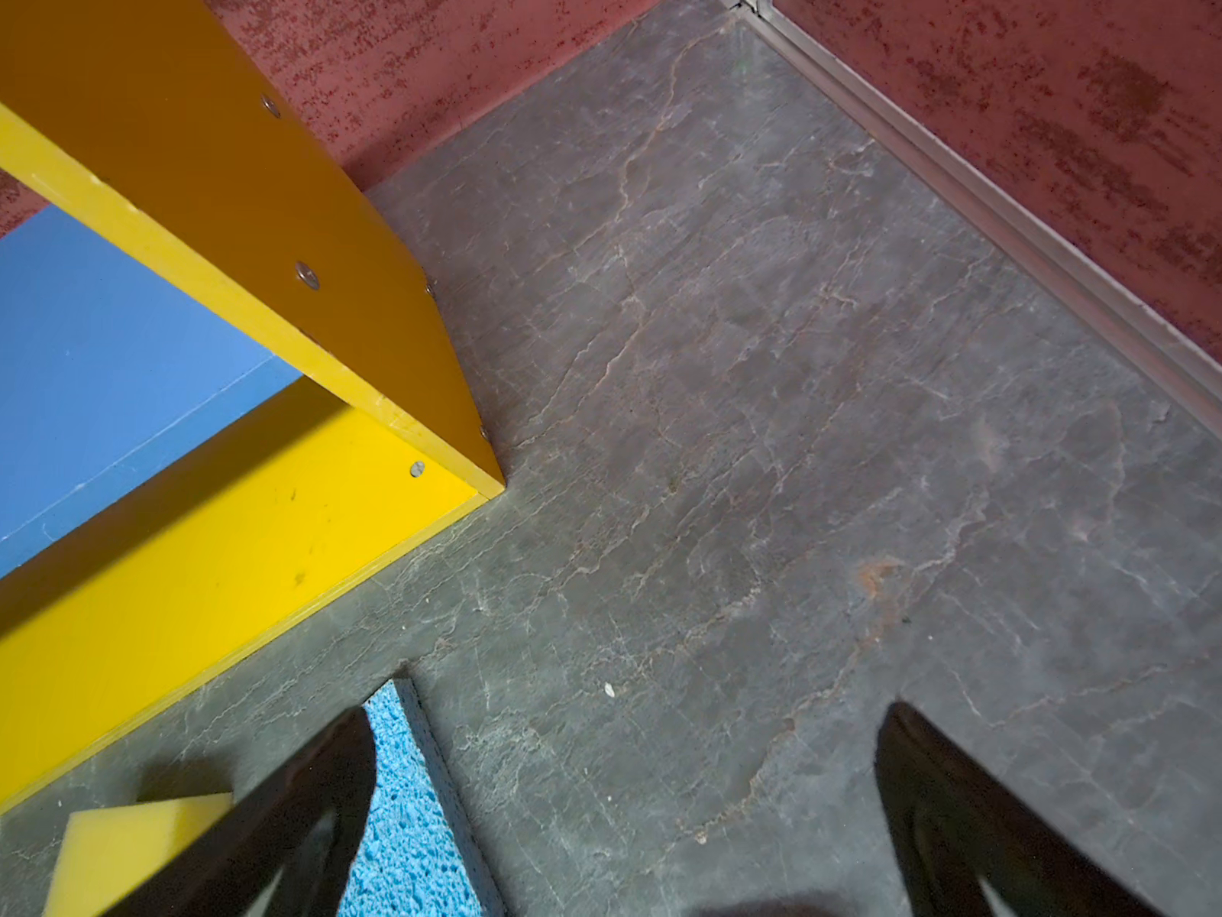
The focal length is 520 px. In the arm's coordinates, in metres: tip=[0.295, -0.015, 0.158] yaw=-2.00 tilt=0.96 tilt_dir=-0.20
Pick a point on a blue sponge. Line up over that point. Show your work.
Blue sponge: pixel (420, 873)
Spot straight below the gripper: (725, 733)
Offset right in the image: about -0.132 m
Offset up in the image: about -0.052 m
Image right, in the arm's axes = (cos(yaw), sin(yaw)) = (cos(-2.00), sin(-2.00)) = (-0.416, -0.909)
Image up, in the arm's axes = (-sin(yaw), cos(yaw)) = (0.909, -0.416)
Move = offset right * image right + offset up * image up = -0.132 * (-0.416, -0.909) + (-0.052) * (0.909, -0.416) = (0.008, 0.142) m
Goal = tip + move = (0.295, -0.015) + (0.008, 0.142) = (0.303, 0.127) m
Distance to move = sqrt(0.008^2 + 0.142^2) = 0.142 m
Lined up before moving (within 0.02 m)? 0.142 >= 0.02, so no
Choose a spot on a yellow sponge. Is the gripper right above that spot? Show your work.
Yellow sponge: pixel (119, 842)
Spot straight below the gripper: (725, 733)
Offset right in the image: about -0.289 m
Offset up in the image: about -0.048 m
Image right, in the arm's axes = (cos(yaw), sin(yaw)) = (cos(-2.00), sin(-2.00)) = (-0.416, -0.909)
Image up, in the arm's axes = (-sin(yaw), cos(yaw)) = (0.909, -0.416)
Move = offset right * image right + offset up * image up = -0.289 * (-0.416, -0.909) + (-0.048) * (0.909, -0.416) = (0.077, 0.283) m
Goal = tip + move = (0.295, -0.015) + (0.077, 0.283) = (0.372, 0.268) m
Distance to move = sqrt(0.077^2 + 0.283^2) = 0.293 m
Lined up (within 0.02 m)? 0.293 >= 0.02, so no
